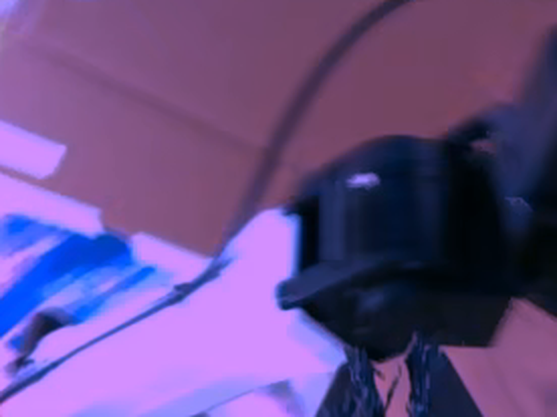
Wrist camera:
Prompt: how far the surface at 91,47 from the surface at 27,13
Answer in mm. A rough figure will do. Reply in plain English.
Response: Roughly 87mm in a straight line.

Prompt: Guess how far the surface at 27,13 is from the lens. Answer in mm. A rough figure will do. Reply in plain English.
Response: It's 893mm away.

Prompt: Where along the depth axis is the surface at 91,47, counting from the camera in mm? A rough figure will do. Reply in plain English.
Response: 918mm from the camera.

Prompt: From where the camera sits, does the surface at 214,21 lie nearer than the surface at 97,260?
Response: yes

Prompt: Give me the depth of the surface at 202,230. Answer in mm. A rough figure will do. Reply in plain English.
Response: Close to 1052mm.

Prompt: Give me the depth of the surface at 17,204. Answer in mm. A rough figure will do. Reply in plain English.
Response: Around 1001mm.

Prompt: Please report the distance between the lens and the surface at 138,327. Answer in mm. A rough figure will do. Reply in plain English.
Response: It's 309mm away.

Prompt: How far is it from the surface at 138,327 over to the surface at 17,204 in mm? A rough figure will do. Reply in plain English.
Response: I'd say 759mm.

